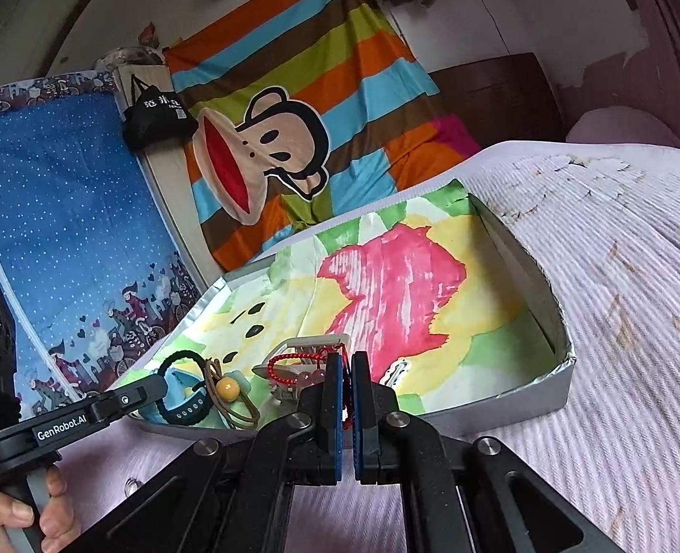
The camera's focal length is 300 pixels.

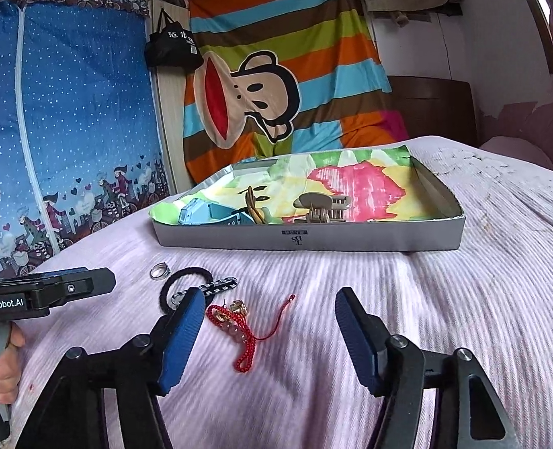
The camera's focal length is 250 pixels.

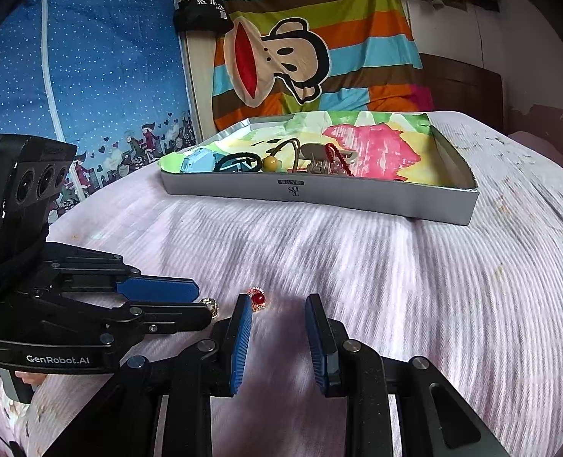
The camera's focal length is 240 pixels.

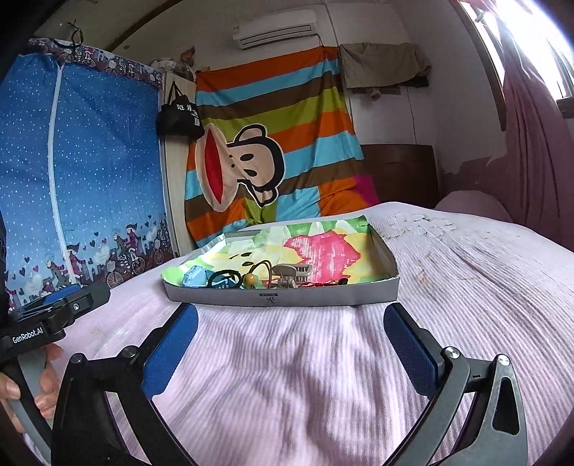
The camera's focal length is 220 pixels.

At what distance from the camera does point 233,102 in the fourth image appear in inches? 60.0
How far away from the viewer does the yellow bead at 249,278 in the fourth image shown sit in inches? 12.5
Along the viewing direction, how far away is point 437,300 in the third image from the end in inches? 5.4
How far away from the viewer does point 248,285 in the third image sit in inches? 5.7
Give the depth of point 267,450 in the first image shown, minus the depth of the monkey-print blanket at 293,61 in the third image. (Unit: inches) -45.1
